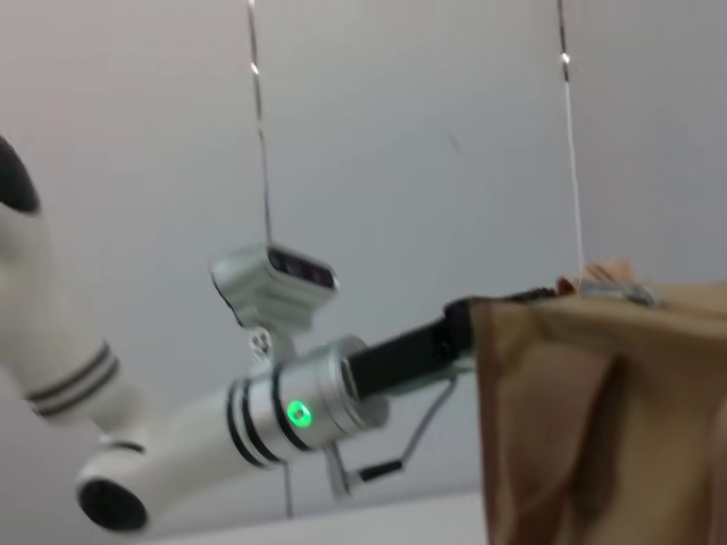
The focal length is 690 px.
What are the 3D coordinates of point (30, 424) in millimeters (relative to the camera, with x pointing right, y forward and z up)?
(-350, 712, -154)

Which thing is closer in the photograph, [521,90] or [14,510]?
[14,510]

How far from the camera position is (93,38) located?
749mm

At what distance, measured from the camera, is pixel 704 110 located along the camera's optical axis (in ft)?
2.33

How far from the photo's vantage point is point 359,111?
32.39 inches

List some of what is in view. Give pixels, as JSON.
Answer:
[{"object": "bag", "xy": [591, 421]}]

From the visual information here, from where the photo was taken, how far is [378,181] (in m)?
0.82

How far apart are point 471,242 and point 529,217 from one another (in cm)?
8.4

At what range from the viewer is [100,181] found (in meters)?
0.74

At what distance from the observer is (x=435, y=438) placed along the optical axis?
2.724ft

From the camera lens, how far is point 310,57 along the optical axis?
0.81m

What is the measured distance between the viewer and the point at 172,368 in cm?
75.6

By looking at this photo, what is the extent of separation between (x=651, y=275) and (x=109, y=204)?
60.4cm

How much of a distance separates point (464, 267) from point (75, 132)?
46.5 cm

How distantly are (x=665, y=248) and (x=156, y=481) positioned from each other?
0.59 m

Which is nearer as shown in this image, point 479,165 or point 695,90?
point 695,90

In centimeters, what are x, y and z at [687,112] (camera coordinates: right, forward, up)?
(33.1, 72.8, 16.9)
